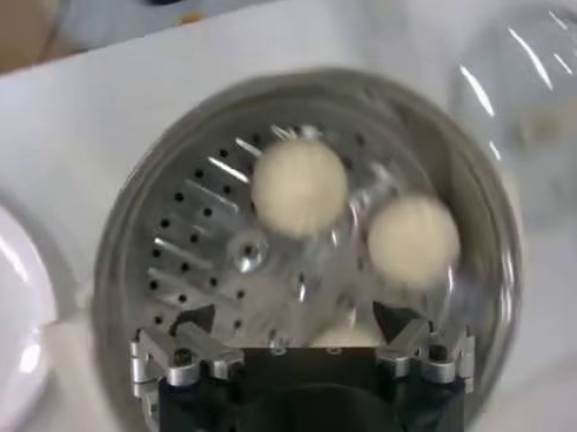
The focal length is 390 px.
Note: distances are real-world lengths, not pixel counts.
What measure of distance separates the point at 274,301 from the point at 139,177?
0.15m

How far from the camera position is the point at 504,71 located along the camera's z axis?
0.53 m

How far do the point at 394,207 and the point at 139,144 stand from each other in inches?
11.03

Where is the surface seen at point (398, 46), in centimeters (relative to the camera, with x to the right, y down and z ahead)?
(13.8, -21.3, 49.1)

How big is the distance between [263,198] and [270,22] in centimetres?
26.7

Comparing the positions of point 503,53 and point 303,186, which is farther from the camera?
point 503,53

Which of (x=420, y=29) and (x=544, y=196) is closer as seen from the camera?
(x=420, y=29)

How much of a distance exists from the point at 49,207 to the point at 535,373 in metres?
0.69

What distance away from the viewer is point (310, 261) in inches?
12.74

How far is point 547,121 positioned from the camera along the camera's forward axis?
0.50m

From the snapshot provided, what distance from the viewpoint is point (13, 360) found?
392mm

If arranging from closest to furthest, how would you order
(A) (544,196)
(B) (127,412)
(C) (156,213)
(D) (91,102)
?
1. (B) (127,412)
2. (C) (156,213)
3. (D) (91,102)
4. (A) (544,196)

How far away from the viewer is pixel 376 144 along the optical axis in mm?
329

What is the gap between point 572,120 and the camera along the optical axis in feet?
1.62

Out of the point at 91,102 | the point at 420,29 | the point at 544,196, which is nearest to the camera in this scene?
the point at 91,102

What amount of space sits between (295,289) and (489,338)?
6.15 inches

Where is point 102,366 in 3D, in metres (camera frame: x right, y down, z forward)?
(-0.114, 0.092, 0.231)

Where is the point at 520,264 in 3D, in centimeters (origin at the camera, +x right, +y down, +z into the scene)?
(17.3, 3.7, 29.2)

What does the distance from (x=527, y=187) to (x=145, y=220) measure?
0.51 meters

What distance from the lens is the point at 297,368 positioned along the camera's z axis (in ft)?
0.50

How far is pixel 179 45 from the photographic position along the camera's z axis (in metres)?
0.43

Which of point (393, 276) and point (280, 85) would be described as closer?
point (280, 85)

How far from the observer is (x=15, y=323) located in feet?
1.28
